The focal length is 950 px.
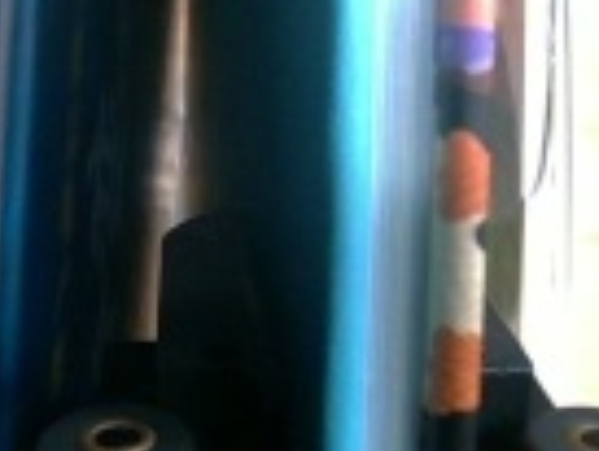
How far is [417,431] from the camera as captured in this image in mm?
69

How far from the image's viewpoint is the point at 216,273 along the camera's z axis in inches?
3.89

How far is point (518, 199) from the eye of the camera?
0.330 meters

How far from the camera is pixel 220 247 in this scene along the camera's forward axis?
10.5 cm
